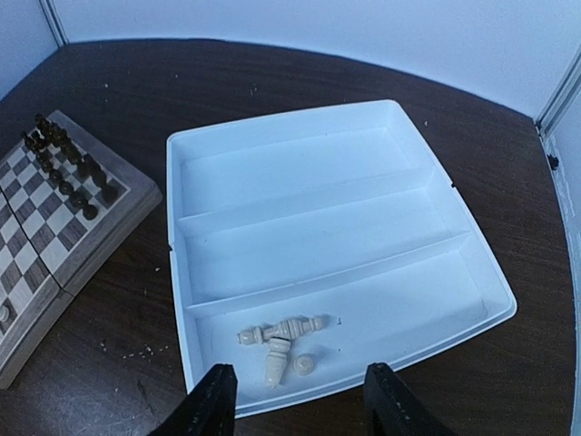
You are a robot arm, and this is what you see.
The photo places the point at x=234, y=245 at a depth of twenty-eight centimetres.
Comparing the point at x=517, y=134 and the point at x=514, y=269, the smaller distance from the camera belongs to the point at x=514, y=269.
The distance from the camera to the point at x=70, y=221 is twenty-six centimetres.
